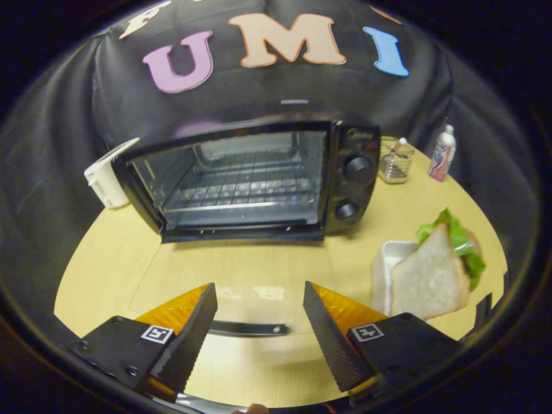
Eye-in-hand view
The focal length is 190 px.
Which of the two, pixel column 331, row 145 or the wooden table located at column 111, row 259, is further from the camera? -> the wooden table located at column 111, row 259
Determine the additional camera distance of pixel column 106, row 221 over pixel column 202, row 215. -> 8.3 cm
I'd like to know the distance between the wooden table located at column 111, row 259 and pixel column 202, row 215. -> 25.1 cm
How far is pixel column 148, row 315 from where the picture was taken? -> 7.1 cm
